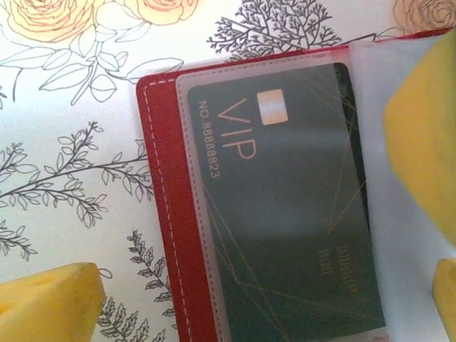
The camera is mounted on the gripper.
Work out how far the dark credit card @ (277, 136) is from the camera's viewpoint.
approx. 0.109 m
The dark credit card @ (277, 136) is the target. How far do I shift sideways and vertically to align?
right 0.003 m, up 0.029 m
